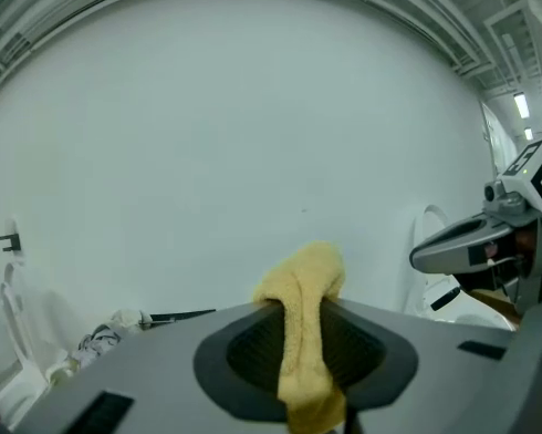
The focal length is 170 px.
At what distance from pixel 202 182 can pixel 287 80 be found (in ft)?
1.783

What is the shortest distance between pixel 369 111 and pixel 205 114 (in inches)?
29.35

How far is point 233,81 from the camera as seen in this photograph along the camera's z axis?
1.844ft

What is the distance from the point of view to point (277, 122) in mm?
595

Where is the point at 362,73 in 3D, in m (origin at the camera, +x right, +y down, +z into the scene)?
(0.452, -0.767, 0.629)

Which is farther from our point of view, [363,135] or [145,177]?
[363,135]

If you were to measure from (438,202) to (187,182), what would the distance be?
135.9 cm

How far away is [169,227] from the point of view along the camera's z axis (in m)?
0.569

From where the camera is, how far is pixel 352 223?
0.658 metres

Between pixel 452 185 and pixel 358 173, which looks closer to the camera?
pixel 358 173

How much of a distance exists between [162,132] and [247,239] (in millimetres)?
513

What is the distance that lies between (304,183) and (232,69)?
0.568 m

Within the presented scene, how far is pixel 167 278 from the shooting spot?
577 millimetres

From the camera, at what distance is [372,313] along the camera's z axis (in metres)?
0.070

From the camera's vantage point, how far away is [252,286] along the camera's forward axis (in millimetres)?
618

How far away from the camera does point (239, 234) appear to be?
0.603 m

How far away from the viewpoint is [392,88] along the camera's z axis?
25.88 inches

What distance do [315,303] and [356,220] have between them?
661 mm

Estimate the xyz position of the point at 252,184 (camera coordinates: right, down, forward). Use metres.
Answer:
(-0.067, -0.117, 0.599)

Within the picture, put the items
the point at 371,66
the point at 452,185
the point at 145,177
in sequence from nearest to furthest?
the point at 145,177 → the point at 371,66 → the point at 452,185

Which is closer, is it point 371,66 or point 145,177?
point 145,177

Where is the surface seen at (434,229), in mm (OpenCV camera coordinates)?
(897, 76, 664)

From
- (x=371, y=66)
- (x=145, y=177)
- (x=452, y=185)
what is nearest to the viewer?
(x=145, y=177)
